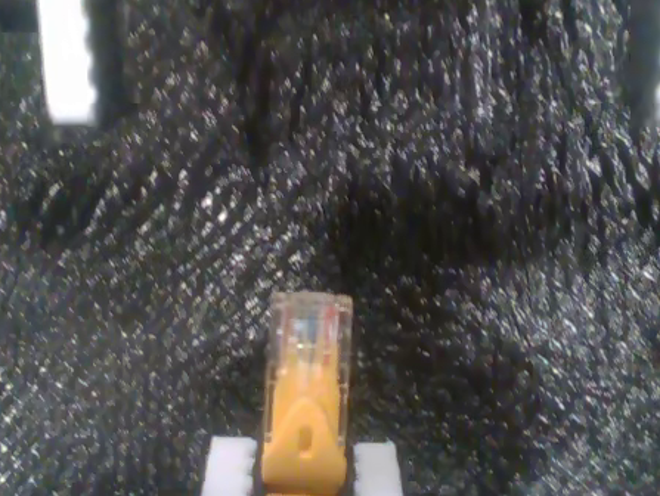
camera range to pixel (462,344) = 38.9 cm
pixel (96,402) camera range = 40.3 cm
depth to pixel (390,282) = 39.5 cm
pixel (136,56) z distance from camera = 41.9 cm
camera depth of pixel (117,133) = 41.6 cm
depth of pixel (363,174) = 40.2 cm
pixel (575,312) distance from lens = 38.6 cm
